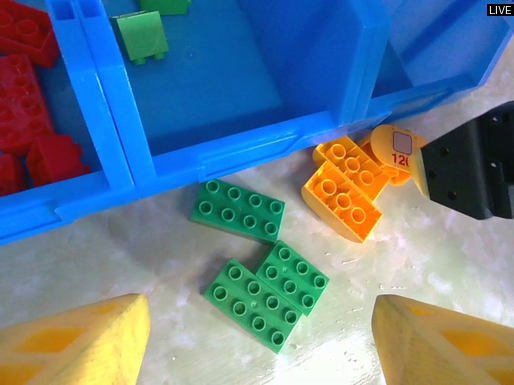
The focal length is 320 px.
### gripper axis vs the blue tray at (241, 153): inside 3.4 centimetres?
Yes

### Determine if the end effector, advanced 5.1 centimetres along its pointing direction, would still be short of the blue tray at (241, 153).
Yes

